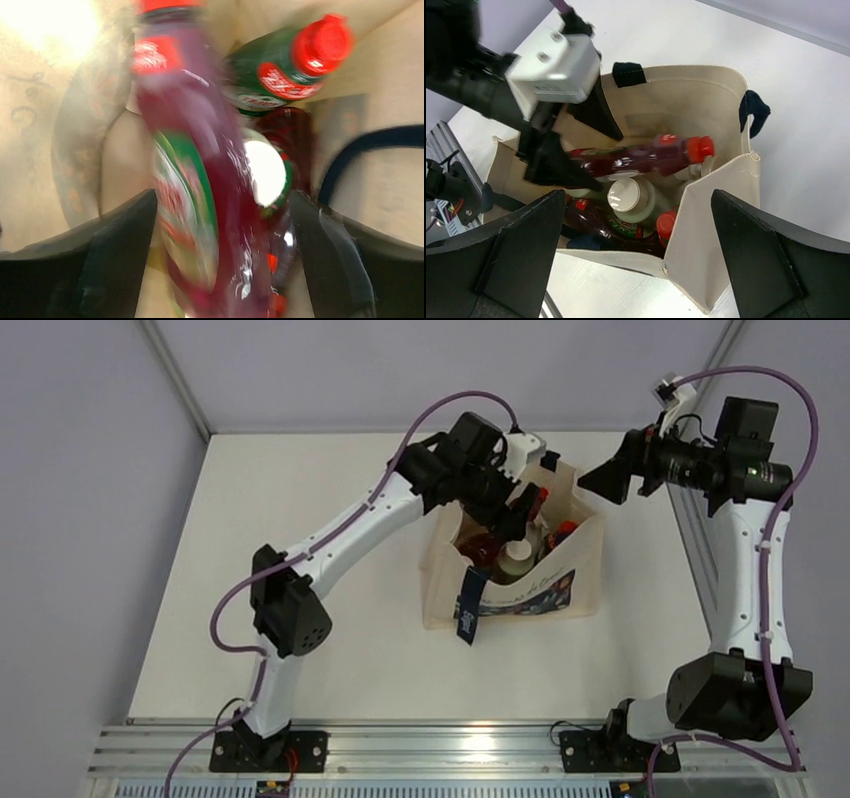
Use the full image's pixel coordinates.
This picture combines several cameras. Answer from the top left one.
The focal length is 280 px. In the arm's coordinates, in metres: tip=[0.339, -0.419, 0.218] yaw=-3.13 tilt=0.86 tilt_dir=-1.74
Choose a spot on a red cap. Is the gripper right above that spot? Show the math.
Red cap: pixel (323, 46)
Going straight down, the gripper lands at: (225, 196)
Error right in the picture ≈ 0.054 m
Error up in the picture ≈ 0.083 m
Picture right, in the arm's axes = (cos(yaw), sin(yaw)) = (cos(-3.13), sin(-3.13)) = (-1.000, -0.012)
Picture up, in the arm's axes = (-sin(yaw), cos(yaw)) = (0.012, -1.000)
Move = error right × picture right + error up × picture up = 0.054 × (-1.000, -0.012) + 0.083 × (0.012, -1.000) = (-0.053, -0.084) m
New position = tip + move = (0.339, -0.419) + (-0.053, -0.084) = (0.286, -0.503) m
Distance to move = √((-0.053)² + (-0.084)²) = 0.099 m
Lined up (within 0.02 m)? 0.099 ≥ 0.02, so no
